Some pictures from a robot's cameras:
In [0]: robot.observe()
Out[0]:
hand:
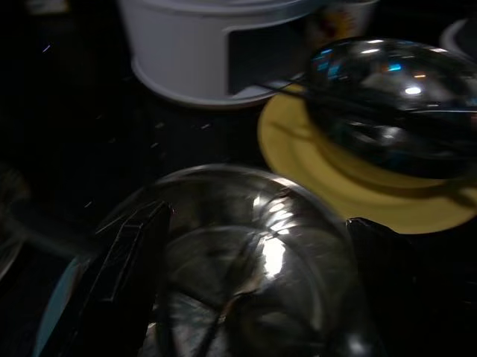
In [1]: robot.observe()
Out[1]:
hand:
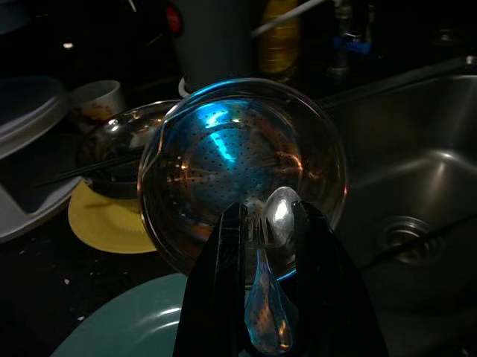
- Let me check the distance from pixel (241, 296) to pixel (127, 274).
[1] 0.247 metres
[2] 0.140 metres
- [1]
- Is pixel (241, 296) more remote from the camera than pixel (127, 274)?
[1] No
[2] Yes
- [1]
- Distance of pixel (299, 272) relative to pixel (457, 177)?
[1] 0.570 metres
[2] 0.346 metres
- [1]
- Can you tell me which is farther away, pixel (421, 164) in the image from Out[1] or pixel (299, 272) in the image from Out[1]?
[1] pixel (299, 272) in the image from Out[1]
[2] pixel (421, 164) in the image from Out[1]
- [2]
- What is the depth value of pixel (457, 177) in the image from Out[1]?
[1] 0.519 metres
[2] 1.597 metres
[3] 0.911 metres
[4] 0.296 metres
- [1]
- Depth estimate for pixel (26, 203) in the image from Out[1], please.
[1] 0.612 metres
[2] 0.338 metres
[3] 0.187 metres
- [2]
